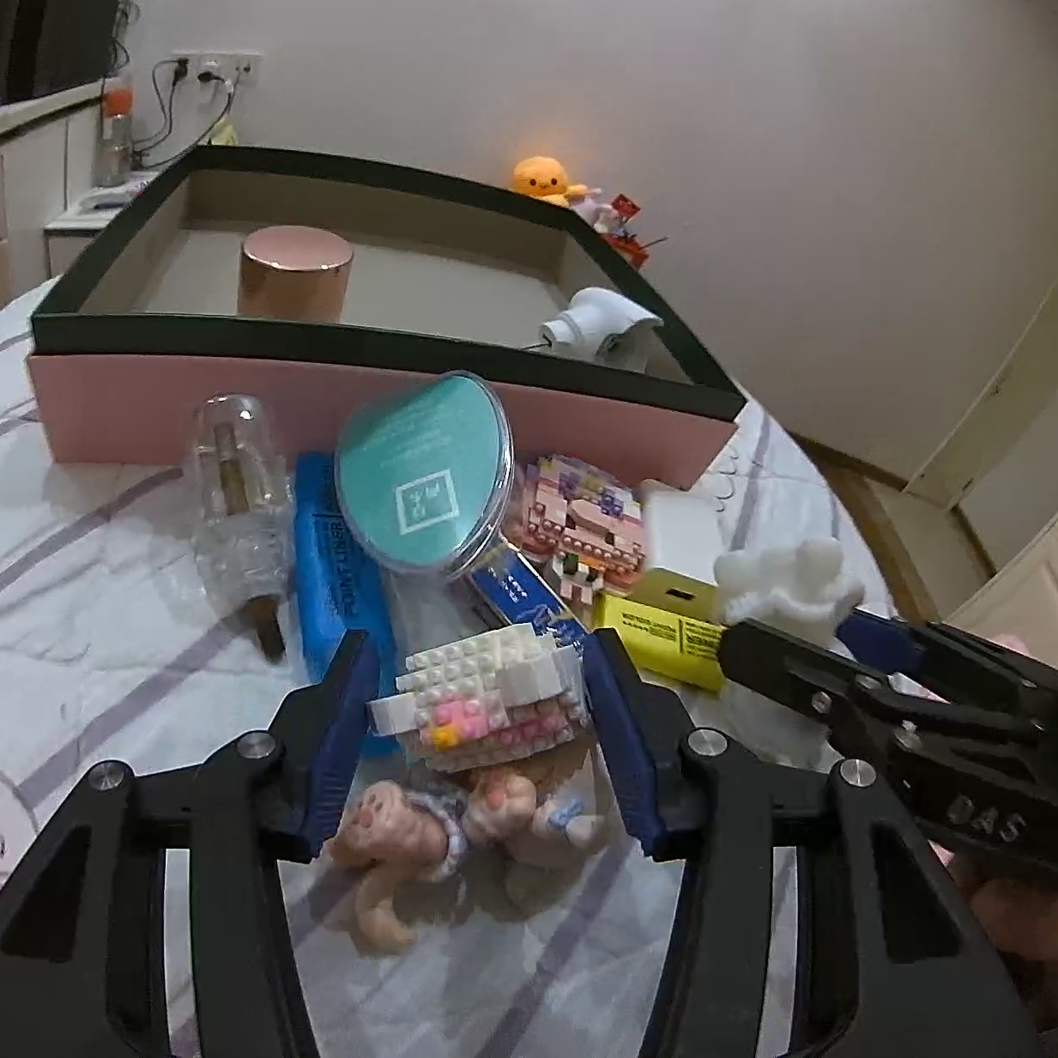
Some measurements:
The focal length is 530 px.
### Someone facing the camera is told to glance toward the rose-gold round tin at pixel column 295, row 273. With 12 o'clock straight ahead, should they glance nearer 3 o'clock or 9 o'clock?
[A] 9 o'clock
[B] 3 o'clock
B

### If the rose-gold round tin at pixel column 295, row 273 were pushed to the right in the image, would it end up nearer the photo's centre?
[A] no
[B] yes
B

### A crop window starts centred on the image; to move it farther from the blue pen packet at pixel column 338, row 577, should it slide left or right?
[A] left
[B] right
B

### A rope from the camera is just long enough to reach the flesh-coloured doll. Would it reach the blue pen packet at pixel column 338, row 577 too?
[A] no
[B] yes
A

